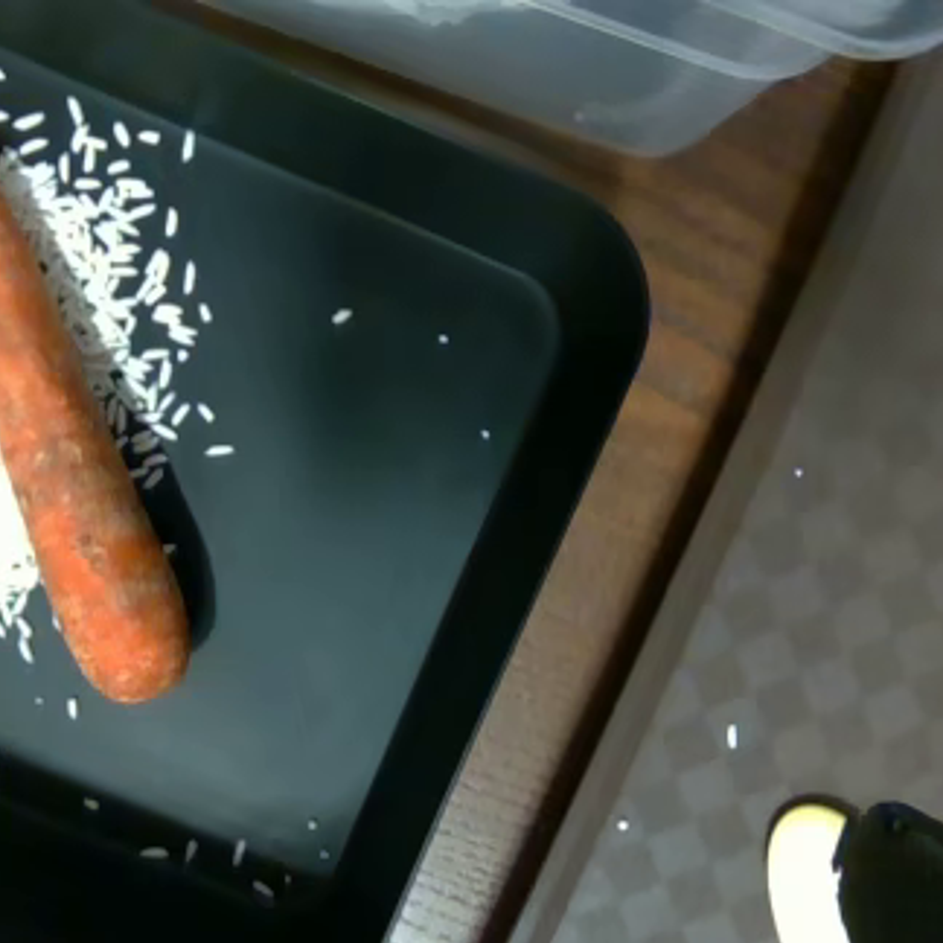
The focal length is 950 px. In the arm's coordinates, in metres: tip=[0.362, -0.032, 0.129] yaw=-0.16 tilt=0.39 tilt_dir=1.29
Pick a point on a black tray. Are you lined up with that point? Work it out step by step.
Black tray: pixel (368, 534)
Going straight down, the gripper lands at: (359, 628)
Offset right in the image ≈ 0.001 m
Offset up in the image ≈ 0.023 m
Image right, in the arm's axes = (cos(yaw), sin(yaw)) = (cos(-0.16), sin(-0.16)) = (0.987, -0.159)
Image up, in the arm's axes = (-sin(yaw), cos(yaw)) = (0.159, 0.987)
Move = offset right × image right + offset up × image up = 0.001 × (0.987, -0.159) + 0.023 × (0.159, 0.987) = (0.005, 0.023) m
Target = tip + move = (0.362, -0.032) + (0.005, 0.023) = (0.367, -0.009) m
Distance to move = √(0.005² + 0.023²) = 0.024 m
Lined up (within 0.02 m)? 0.024 ≥ 0.02, so no
